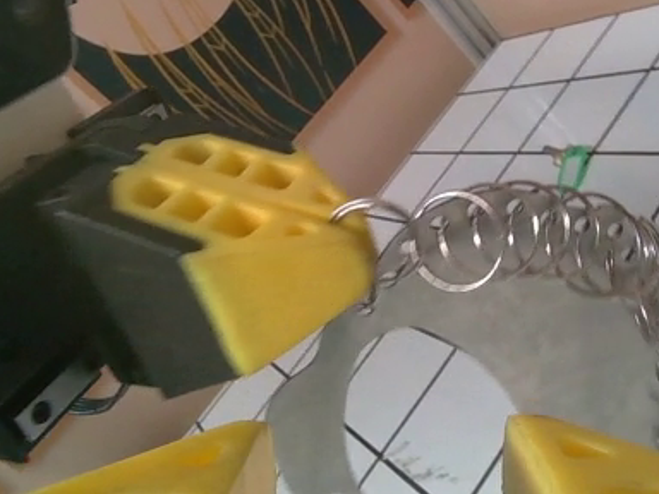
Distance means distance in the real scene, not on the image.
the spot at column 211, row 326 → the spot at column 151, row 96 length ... 0.101 m
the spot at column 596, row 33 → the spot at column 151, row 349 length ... 0.662 m
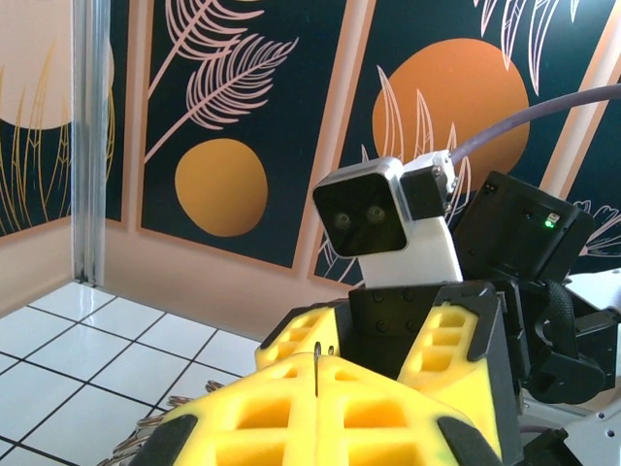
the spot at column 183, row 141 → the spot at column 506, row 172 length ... 0.538 m
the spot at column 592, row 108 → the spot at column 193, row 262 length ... 0.697 m
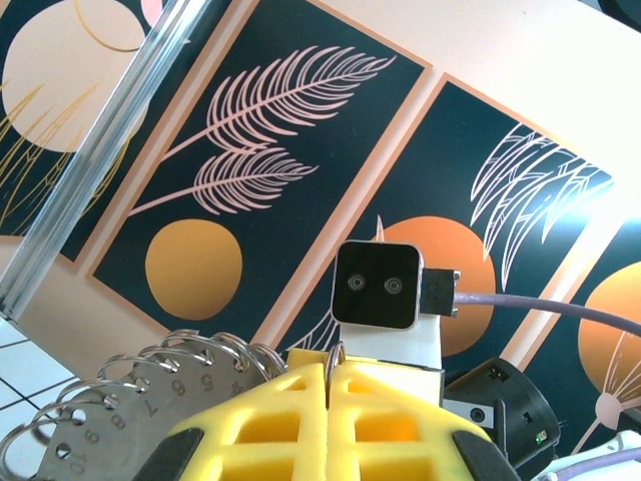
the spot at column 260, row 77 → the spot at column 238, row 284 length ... 0.357 m
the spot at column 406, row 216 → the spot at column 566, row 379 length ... 0.358 m
